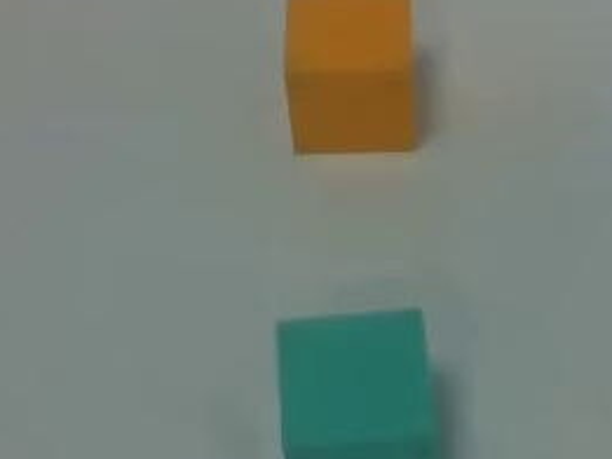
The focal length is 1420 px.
Range to the spot at pixel x=162, y=418? Give it in mm. Reply in plain English. In camera coordinates, the spot at pixel x=162, y=418 has a depth of 419 mm.
Range to the spot at pixel x=130, y=17? Give it in mm. Reply in plain English. The image puts the spot at pixel x=130, y=17 at a depth of 533 mm.
please estimate depth for the spot at pixel x=26, y=418
Give it in mm. Reply in plain English. The spot at pixel x=26, y=418 sits 421 mm from the camera.
need distance the spot at pixel x=402, y=275 to the spot at pixel x=540, y=158
Give it in mm. Reply in plain English. Measured in 3D, the distance from the spot at pixel x=402, y=275 to the spot at pixel x=540, y=158 is 67 mm.
distance camera the spot at pixel x=540, y=158
Give it in mm. Reply in plain English. In this image, the depth of the spot at pixel x=540, y=158 is roughly 477 mm.
The spot at pixel x=369, y=55 — depth? Give it in mm. Reply in plain English. The spot at pixel x=369, y=55 lies at roughly 450 mm from the camera.
Straight-line distance, the spot at pixel x=334, y=190 to the spot at pixel x=26, y=418? Give it in mm. Reply in plain English. Between the spot at pixel x=334, y=190 and the spot at pixel x=26, y=418, the distance is 126 mm.
Quick one: depth of the spot at pixel x=334, y=190? Give it in mm. Reply in plain English. The z-distance from the camera to the spot at pixel x=334, y=190 is 473 mm.
